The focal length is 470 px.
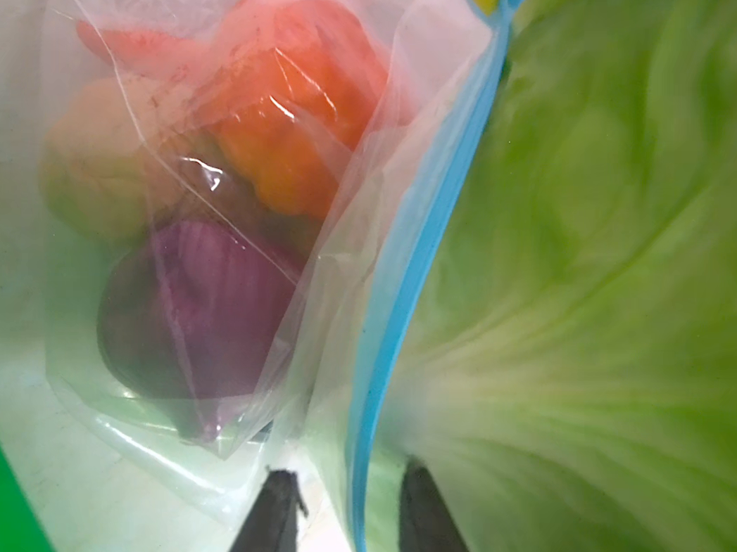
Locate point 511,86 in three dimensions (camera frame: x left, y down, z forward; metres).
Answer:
(-0.027, -0.034, 0.088)

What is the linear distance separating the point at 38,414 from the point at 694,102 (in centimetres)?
20.5

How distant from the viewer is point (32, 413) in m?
0.17

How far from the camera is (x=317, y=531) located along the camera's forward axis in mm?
222

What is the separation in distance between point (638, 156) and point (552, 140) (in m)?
0.01

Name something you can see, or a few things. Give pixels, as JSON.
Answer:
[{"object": "clear zip-top bag", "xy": [173, 9]}, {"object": "blue zipper", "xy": [429, 220]}, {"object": "orange pumpkin", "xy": [296, 118]}, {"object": "purple onion", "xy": [194, 308]}, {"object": "tan potato", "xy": [92, 169]}]

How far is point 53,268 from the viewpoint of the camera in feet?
0.57

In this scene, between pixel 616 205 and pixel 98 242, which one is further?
pixel 98 242

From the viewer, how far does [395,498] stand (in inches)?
4.07

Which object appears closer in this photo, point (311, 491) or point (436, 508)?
point (436, 508)

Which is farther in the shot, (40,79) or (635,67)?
(40,79)

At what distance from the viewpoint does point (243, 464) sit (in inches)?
8.14

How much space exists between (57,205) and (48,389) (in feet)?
0.21

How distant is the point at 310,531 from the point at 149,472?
0.249 feet

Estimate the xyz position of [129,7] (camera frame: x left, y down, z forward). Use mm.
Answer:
(109, -114, 199)

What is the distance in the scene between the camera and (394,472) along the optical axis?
0.10 metres

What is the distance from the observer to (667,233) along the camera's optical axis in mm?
66

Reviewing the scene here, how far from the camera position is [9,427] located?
6.47 inches
